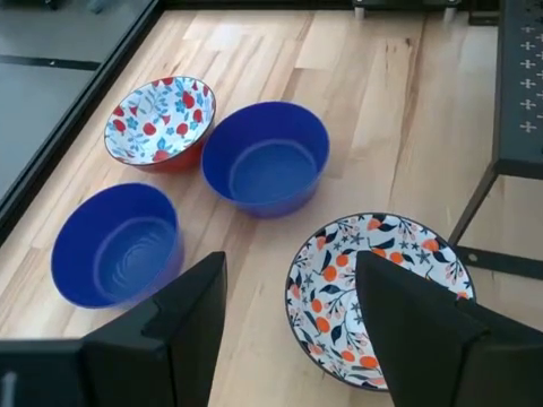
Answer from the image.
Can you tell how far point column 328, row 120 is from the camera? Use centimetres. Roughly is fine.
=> 40 centimetres
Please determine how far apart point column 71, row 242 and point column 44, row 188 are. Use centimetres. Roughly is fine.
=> 14 centimetres
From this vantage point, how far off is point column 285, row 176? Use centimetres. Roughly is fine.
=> 37 centimetres
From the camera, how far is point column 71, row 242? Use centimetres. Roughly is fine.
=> 33 centimetres
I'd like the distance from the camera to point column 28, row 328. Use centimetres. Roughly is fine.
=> 33 centimetres
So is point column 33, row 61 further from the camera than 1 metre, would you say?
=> yes
